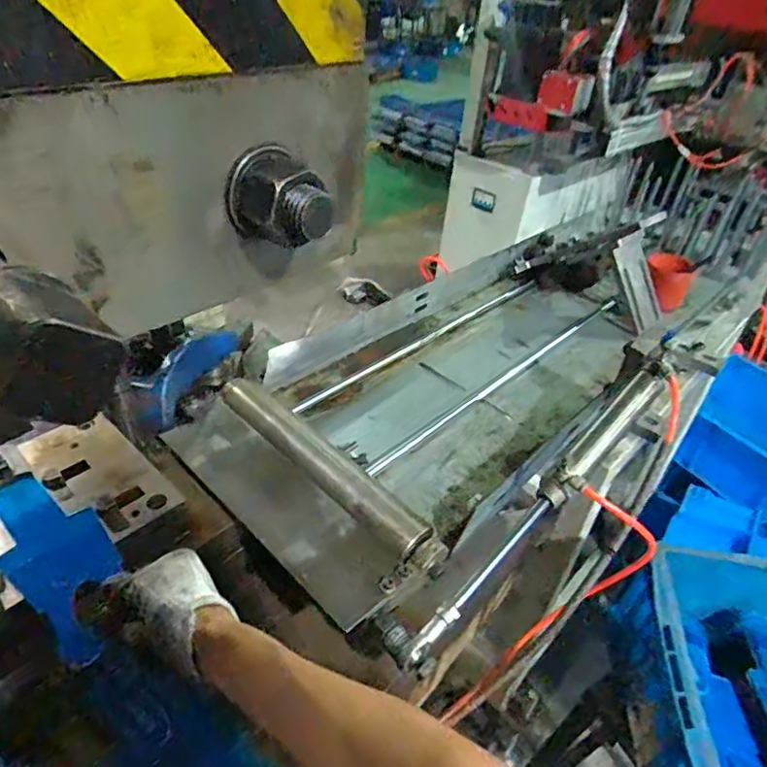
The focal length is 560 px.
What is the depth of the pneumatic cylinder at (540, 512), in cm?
51.4
